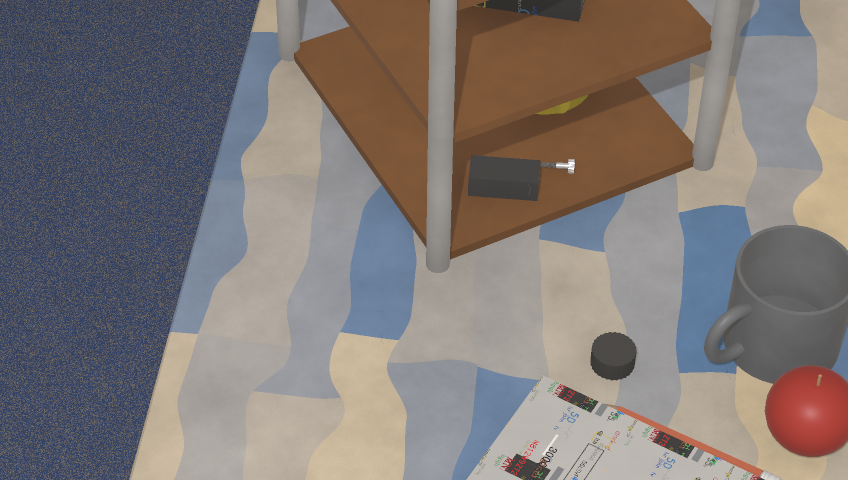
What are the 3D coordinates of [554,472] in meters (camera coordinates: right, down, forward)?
(0.093, 0.166, 1.428)

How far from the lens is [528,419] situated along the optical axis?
57.47 inches

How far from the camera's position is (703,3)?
1826mm

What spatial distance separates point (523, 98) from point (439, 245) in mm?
136

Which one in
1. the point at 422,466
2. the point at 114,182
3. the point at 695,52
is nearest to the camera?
the point at 422,466

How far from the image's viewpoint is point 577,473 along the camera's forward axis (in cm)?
142.7

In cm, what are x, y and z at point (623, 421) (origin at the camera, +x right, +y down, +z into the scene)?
(14.5, 13.2, 145.9)

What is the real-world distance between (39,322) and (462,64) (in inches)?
42.28

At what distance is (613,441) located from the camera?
1.447m

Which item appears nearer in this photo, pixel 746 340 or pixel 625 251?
pixel 746 340

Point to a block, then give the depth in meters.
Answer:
(504, 178), 1.630 meters

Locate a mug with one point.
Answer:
(790, 284)

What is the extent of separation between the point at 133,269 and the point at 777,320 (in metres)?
1.235

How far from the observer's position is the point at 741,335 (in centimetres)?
151.4

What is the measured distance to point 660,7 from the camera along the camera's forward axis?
1.608m

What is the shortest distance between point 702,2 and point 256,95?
419 millimetres

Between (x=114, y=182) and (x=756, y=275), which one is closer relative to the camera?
(x=756, y=275)

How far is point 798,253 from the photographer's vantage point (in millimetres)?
1543

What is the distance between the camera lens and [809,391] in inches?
56.82
